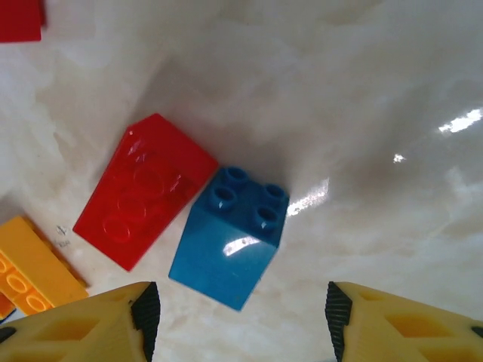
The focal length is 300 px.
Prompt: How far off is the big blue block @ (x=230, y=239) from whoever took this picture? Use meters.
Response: ~0.099 meters.

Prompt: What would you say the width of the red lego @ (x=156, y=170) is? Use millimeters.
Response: ~30 millimeters.

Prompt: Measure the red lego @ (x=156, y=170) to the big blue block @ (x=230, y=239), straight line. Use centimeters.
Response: ~3.5 centimeters.

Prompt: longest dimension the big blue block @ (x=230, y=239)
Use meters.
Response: ~0.048 meters.

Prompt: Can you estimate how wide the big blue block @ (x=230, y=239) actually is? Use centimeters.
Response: ~3.1 centimeters.

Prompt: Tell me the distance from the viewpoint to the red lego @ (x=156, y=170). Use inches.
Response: ~4.1 inches.

